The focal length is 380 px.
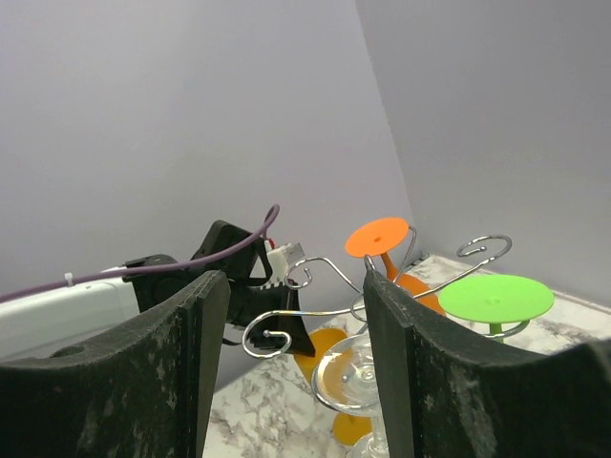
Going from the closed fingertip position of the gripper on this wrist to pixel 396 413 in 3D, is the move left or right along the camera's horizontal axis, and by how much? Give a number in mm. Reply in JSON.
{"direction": "right", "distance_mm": 28}

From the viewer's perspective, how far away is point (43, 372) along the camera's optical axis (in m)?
0.047

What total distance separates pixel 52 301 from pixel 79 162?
331 millimetres

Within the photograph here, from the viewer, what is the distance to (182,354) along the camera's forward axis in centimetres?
9.6

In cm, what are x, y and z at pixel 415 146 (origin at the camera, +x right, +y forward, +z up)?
(25.0, 87.1, 19.9)

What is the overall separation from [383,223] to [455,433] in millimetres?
387

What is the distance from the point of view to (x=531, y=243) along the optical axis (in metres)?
0.732

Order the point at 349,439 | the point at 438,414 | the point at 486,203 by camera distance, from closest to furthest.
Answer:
the point at 438,414 → the point at 349,439 → the point at 486,203

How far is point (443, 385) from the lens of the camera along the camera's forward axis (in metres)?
0.061

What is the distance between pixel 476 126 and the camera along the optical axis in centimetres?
70.5

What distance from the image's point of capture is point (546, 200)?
66.0cm

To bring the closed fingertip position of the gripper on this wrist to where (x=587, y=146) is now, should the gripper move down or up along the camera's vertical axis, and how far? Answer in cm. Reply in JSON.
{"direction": "up", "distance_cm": 14.9}

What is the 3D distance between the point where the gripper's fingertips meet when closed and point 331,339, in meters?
0.439

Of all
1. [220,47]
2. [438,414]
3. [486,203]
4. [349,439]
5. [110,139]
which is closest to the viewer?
[438,414]

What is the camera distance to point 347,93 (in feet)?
2.764

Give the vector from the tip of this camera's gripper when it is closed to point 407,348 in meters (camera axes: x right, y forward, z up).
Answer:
(0.028, -0.067, -0.006)

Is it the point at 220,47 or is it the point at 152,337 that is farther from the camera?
the point at 220,47

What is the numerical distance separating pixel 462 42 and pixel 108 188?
66.8cm

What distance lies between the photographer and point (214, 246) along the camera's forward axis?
46.6cm

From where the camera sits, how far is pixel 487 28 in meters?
0.593

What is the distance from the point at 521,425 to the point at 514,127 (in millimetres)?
712

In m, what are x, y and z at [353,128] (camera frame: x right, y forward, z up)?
(0.105, 0.868, 0.240)

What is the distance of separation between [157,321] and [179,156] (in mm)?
659

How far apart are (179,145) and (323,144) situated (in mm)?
311

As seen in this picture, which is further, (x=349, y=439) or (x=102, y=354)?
(x=349, y=439)

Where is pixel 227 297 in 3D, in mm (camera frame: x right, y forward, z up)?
(-32, 148, -26)

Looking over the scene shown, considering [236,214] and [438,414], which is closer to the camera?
[438,414]
